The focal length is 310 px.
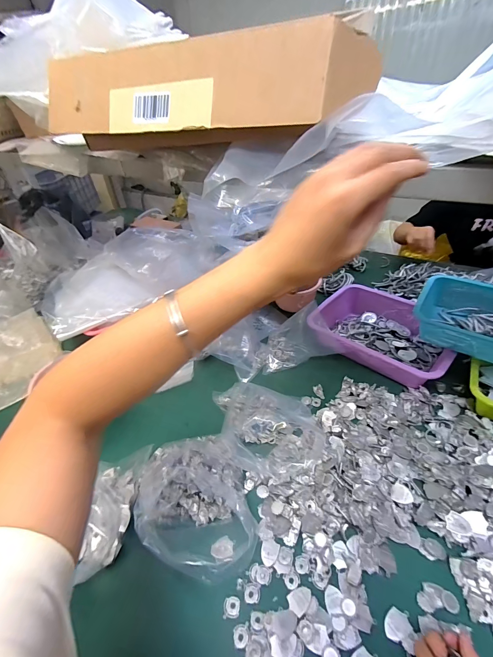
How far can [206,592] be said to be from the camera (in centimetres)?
41.8

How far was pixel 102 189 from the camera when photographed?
7.952 ft

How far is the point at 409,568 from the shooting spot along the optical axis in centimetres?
41.9

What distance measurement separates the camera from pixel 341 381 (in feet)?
2.230

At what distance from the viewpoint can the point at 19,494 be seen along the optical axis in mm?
205

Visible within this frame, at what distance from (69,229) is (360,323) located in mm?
972

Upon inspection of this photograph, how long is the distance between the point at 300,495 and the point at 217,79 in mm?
558

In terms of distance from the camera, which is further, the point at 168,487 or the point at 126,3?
the point at 126,3

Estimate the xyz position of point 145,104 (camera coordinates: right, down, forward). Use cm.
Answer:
(-11.3, -25.1, 34.6)

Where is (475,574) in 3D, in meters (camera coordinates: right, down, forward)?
(0.293, 0.315, 0.395)

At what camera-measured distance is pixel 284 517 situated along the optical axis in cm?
47.5

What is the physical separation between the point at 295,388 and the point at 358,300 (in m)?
0.337

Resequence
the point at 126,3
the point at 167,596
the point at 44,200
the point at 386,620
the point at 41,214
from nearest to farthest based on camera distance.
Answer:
the point at 386,620, the point at 167,596, the point at 126,3, the point at 41,214, the point at 44,200

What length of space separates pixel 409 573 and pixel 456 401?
335 mm

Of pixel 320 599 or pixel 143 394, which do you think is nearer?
pixel 143 394

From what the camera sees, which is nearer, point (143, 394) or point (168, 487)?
point (143, 394)

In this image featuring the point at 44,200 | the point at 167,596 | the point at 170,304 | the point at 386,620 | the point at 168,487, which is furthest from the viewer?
the point at 44,200

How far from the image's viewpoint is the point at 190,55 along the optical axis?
31.3cm

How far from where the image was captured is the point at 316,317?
0.738 metres

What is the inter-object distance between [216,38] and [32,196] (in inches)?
50.16

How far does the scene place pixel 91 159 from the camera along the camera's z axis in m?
0.541

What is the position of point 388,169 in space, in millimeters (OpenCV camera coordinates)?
(91, -103, 198)

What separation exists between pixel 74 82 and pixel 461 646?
29.21 inches
